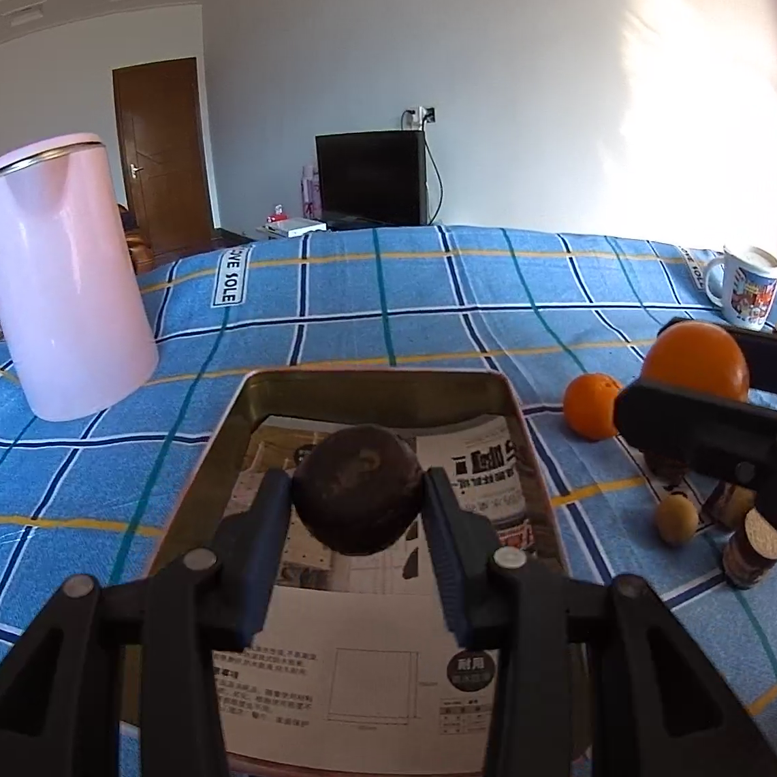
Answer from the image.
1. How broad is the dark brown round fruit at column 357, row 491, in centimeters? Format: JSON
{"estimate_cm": 3.6}
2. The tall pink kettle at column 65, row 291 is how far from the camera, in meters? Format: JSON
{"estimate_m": 0.246}
